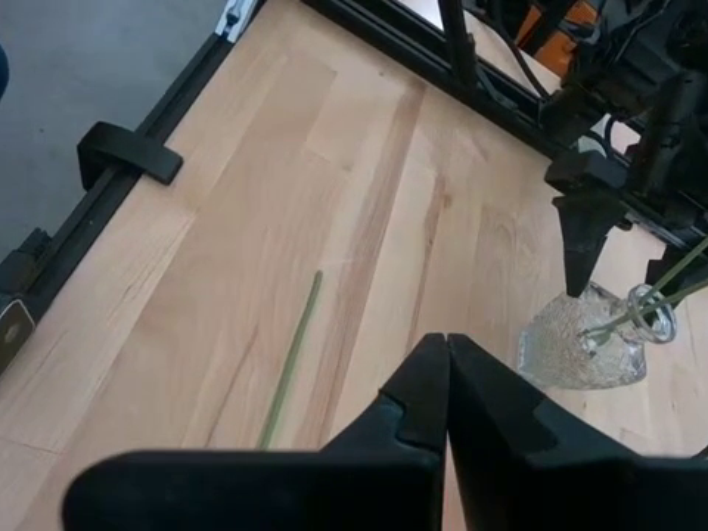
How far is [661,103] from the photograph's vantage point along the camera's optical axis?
349mm

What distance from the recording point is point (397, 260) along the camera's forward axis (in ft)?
1.34

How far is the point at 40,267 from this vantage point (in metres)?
0.29

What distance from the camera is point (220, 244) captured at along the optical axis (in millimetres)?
350

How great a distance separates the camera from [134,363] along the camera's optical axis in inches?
11.66

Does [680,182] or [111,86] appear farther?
[111,86]

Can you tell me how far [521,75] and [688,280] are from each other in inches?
14.49

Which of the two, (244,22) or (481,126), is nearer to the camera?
(244,22)

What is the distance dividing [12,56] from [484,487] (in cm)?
150.3

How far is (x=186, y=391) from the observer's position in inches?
11.80

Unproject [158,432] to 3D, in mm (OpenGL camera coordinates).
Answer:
(-111, -96, -285)

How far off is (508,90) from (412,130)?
6.56 inches

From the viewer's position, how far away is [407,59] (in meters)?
0.52

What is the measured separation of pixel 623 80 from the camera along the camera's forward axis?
461 millimetres

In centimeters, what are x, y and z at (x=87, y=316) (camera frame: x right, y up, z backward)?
(-15.5, -3.0, -29.7)

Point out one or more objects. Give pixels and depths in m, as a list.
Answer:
- black frame rail [123, 155]: 0.341 m

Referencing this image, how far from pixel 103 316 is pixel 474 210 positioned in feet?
1.09

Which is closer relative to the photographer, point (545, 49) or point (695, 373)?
point (695, 373)
